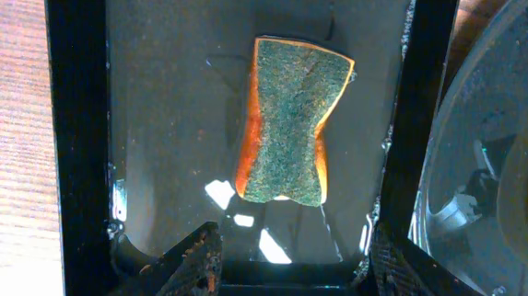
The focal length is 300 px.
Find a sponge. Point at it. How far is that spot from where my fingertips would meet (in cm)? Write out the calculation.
Where the fingertips would meet: at (294, 238), depth ≈ 9.5 cm
Sponge: at (299, 75), depth ≈ 15.7 cm
Forward = object depth - fingertip depth = 15.7 - 9.5 = 6.2 cm
Right of the fingertips ≈ 0.2 cm
Down from the fingertips ≈ -6.4 cm
Distance = √(forward² + right² + down²) = √(6.2² + 0.2² + (-6.4)²) = 8.9 cm
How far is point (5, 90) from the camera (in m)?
0.17
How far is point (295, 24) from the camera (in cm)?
17.6
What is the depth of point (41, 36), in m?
0.17
